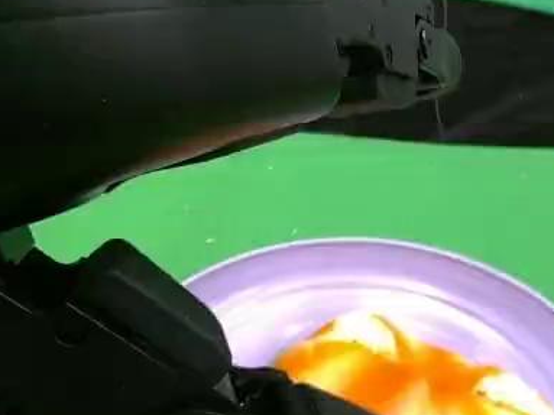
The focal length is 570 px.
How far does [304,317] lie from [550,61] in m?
0.773

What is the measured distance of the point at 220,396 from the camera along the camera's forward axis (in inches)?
3.89

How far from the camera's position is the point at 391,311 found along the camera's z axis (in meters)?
0.266

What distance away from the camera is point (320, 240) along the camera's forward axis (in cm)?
29.3

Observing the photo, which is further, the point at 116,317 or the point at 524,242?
the point at 524,242

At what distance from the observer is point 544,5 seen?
827 mm

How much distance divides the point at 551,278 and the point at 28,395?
29.0 cm

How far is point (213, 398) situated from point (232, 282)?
0.585ft

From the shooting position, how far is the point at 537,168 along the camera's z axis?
434 millimetres

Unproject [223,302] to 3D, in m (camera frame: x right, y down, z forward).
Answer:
(-0.025, 0.045, 0.270)

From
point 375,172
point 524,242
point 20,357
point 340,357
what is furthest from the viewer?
point 375,172

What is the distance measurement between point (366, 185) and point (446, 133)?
0.581 meters

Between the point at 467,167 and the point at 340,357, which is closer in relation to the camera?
the point at 340,357

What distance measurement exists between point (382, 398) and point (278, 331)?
3.56 inches

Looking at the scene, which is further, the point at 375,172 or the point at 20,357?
the point at 375,172

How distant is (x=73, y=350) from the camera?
89mm

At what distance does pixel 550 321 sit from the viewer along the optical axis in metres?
0.239

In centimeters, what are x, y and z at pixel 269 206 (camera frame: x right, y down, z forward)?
(-0.4, 0.0, 37.3)

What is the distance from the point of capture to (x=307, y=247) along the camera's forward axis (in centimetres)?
29.1

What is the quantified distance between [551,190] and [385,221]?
14.2 centimetres

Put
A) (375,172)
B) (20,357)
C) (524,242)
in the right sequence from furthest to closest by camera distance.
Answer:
(375,172) > (524,242) > (20,357)

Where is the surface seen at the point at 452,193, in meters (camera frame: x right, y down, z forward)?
(0.123, -0.011, 0.393)

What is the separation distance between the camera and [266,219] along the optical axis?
358 mm
